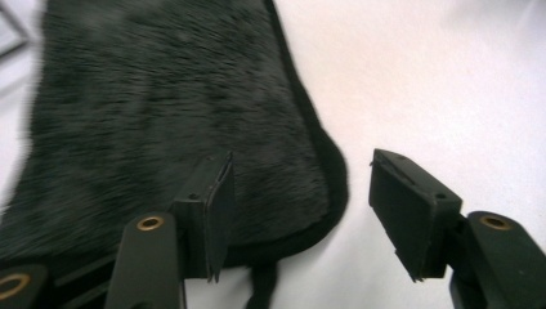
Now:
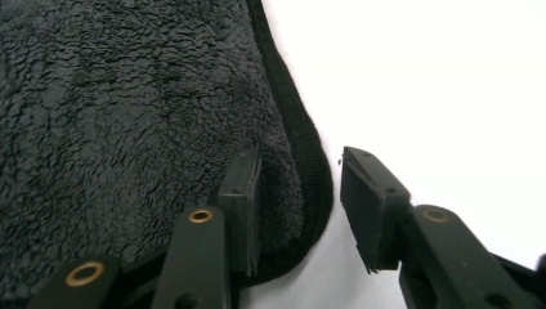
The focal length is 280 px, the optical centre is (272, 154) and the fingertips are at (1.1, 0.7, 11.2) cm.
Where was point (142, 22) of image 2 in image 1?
[196, 53]
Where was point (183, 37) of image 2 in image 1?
[228, 67]
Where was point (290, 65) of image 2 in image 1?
[311, 90]
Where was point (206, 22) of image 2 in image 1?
[245, 55]
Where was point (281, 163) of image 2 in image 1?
[308, 164]
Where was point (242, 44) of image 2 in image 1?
[274, 73]
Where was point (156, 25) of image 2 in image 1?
[206, 56]
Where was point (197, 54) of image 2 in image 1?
[240, 80]
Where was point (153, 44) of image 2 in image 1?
[206, 71]
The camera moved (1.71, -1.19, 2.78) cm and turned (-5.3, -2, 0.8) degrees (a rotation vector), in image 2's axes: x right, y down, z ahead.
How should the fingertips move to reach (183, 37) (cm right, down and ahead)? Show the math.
In image 1: (228, 67)
Lens distortion: small
Corrected for the turn = (228, 67) rotated by (5.3, 2, -0.8) degrees = (235, 39)
Disparity in x = 235 - 183 = 52 px
Pixels from centre = 235 - 272 = -37 px
Depth = (focal length * move right - pixels from centre * move ahead) / disparity = (280 * 1.71 - (-37) * 2.78) / 52 = (478.8 - (-102.86)) / 52 = 581.66 / 52 = 11.2 cm
Right of the camera = (x - centre x) * depth / focal length = (183 - 272) * 11.2 / 280 = -3.6 cm
Down from the camera = (y - centre y) * depth / focal length = (37 - 154) * 11.2 / 280 = -4.7 cm
Offset = (right, down, depth) - fingertips = (-3.6, -4.7, 11.2) - (1.1, 0.7, 11.2) = (-4.7, -5.4, 0.0) cm
If I closed now, would that point be between the fingertips? no
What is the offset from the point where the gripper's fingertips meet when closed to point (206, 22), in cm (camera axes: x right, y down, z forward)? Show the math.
In image 1: (245, 55)
Lens distortion: small
Corrected for the turn = (245, 55) rotated by (5.3, 2, -0.8) degrees = (252, 25)
Disparity in x = 252 - 206 = 46 px
Pixels from centre = 252 - 272 = -20 px
Depth = (focal length * move right - pixels from centre * move ahead) / disparity = (280 * 1.71 - (-20) * 2.78) / 46 = (478.8 - (-55.6)) / 46 = 534.4 / 46 = 11.6 cm
Right of the camera = (x - centre x) * depth / focal length = (206 - 272) * 11.6 / 280 = -2.7 cm
Down from the camera = (y - centre y) * depth / focal length = (22 - 154) * 11.6 / 280 = -5.5 cm
Offset = (right, down, depth) - fingertips = (-2.7, -5.5, 11.6) - (1.1, 0.7, 11.2) = (-3.8, -6.2, 0.4) cm
If I closed now, would that point be between the fingertips? no
